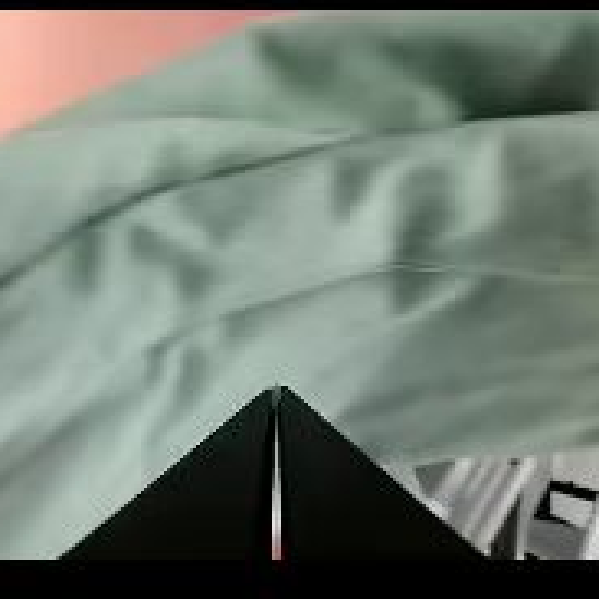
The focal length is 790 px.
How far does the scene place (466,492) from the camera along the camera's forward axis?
1.919 feet

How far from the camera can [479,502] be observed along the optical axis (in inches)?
23.47

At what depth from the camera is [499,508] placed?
0.598m

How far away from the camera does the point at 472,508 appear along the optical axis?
23.22 inches
